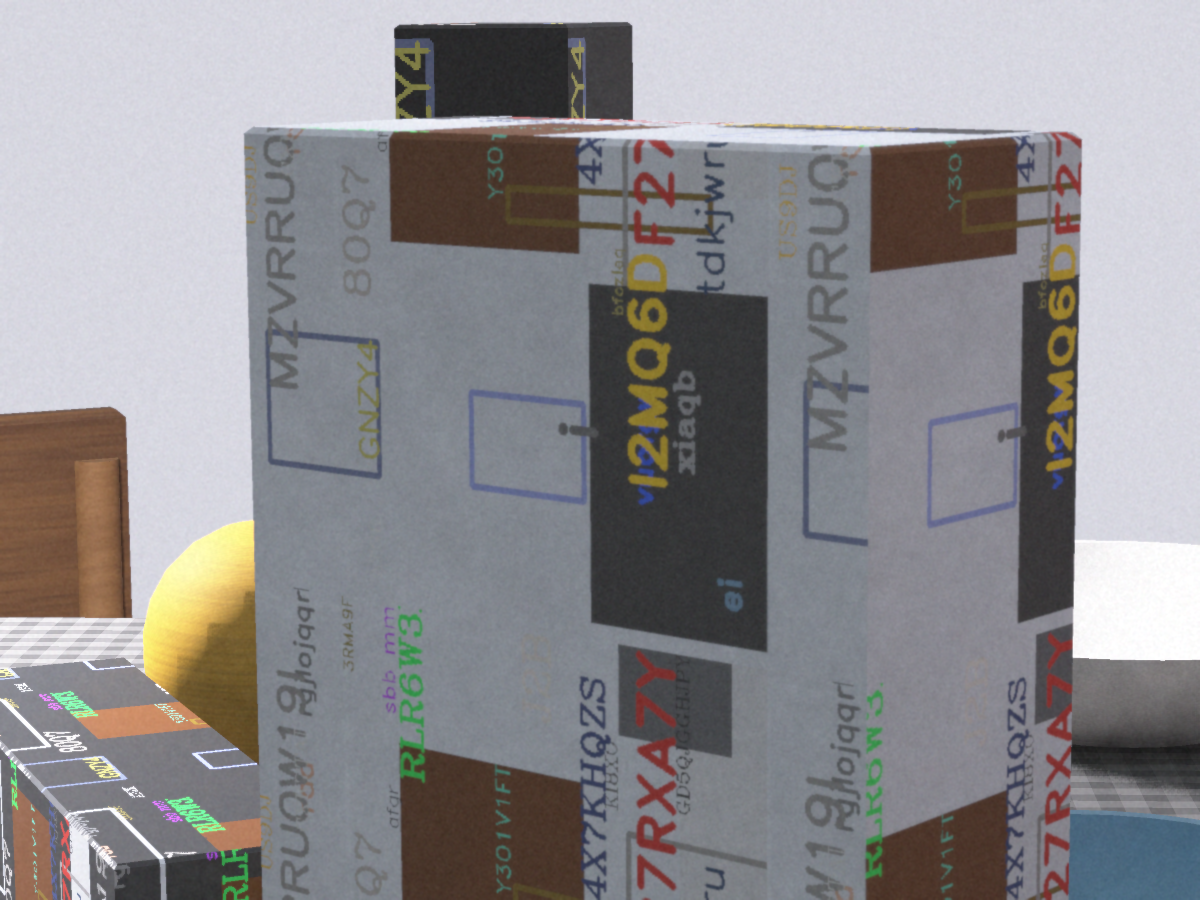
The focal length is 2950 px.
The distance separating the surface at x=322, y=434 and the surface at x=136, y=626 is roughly 559 mm.
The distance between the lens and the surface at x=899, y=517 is 303 mm.
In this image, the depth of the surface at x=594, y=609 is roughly 324 mm.
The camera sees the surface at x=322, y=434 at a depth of 349 mm.
